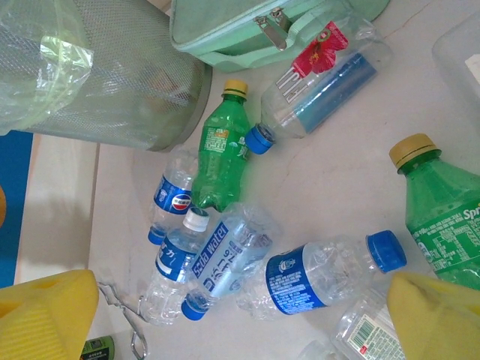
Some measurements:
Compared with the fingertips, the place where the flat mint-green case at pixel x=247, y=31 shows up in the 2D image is higher.
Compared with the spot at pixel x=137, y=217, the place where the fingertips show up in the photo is lower.
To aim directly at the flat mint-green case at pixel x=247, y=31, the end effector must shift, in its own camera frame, up.
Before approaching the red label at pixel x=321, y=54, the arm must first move 3 inches right and 2 inches up.
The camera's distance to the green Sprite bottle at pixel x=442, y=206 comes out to 7 inches.
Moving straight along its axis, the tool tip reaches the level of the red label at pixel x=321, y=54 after 9 inches.
